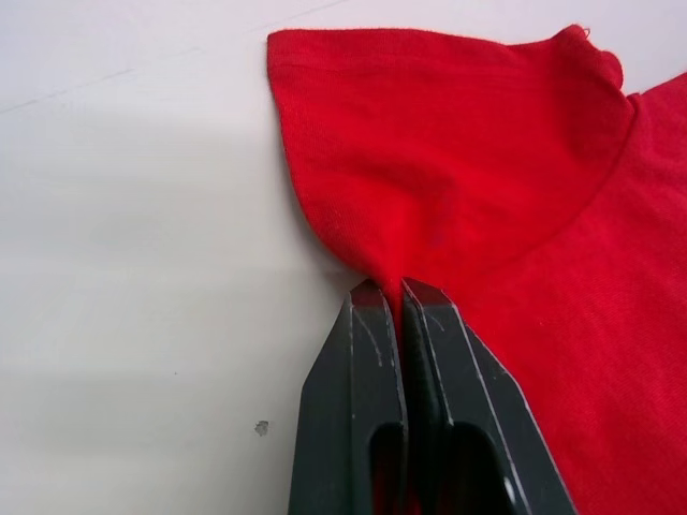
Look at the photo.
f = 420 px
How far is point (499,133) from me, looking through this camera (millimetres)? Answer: ~133 millimetres
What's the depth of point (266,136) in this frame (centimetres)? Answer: ~12.9 centimetres
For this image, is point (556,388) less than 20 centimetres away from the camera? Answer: yes
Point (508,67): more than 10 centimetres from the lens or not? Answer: yes
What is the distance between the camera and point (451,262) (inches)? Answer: ~4.0 inches
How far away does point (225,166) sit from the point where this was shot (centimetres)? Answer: ~12.1 centimetres
